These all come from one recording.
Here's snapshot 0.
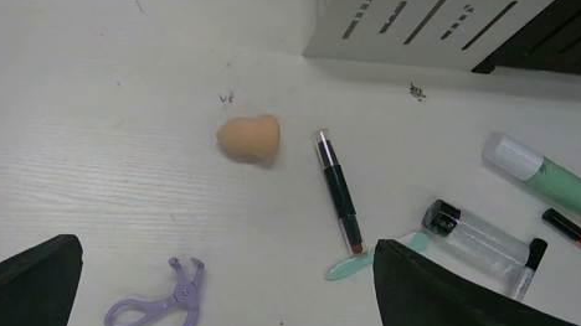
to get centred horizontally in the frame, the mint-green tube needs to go left.
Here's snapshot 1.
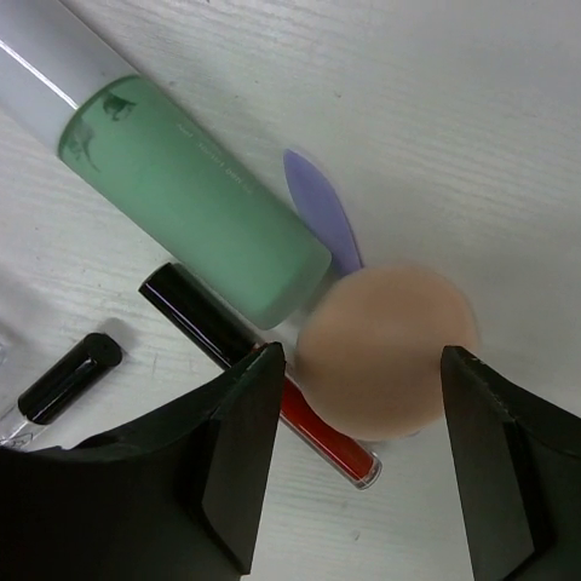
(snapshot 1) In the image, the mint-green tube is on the left.
